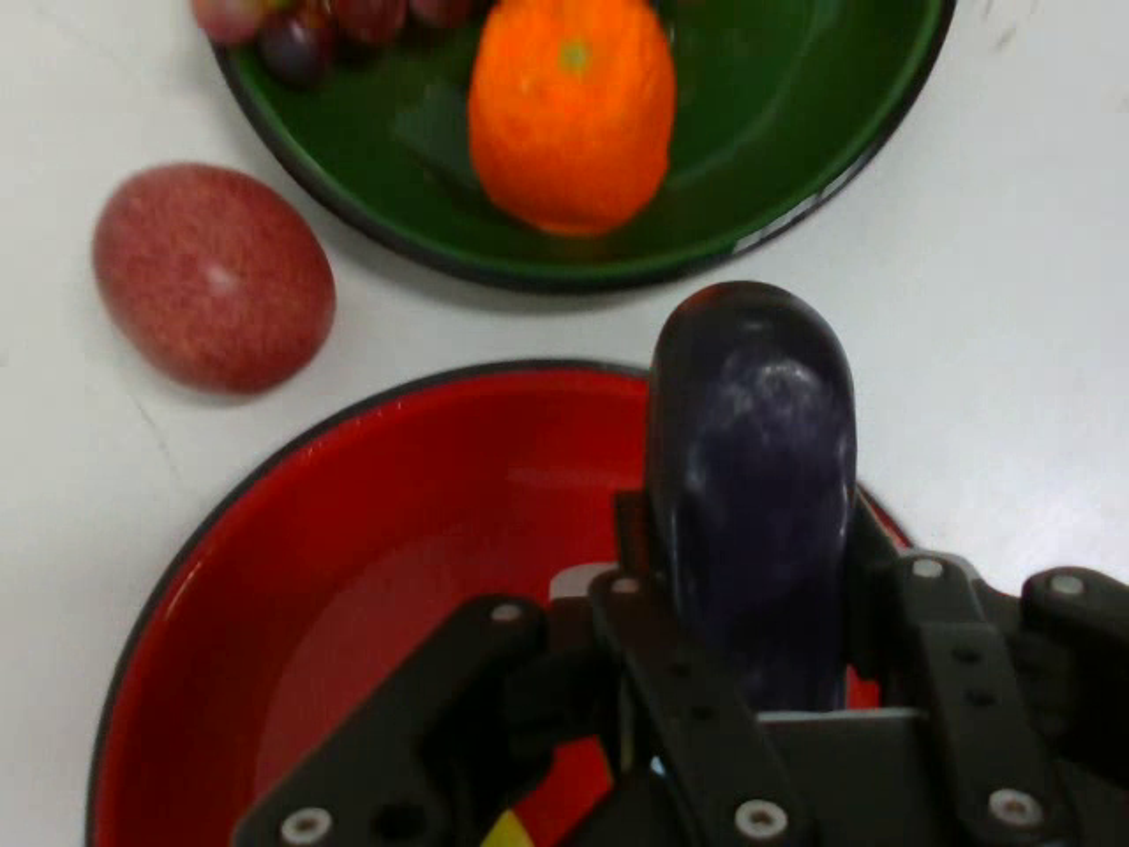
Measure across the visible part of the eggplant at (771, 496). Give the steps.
Physical span ≈ 3.3 cm
Edges: (648, 496), (854, 496)
Span in pixels = 854 - 648 = 206 px
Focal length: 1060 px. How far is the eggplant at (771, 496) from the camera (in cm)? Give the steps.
Distance = focal length × physical span / span in pixels = 1060 × 3.3 / 206 = 17.0 cm
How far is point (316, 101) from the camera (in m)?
0.321
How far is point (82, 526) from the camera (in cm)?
32.6
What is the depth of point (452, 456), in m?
0.307
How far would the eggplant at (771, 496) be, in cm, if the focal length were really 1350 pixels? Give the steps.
Distance = focal length × physical span / span in pixels = 1350 × 3.3 / 206 = 21.6 cm
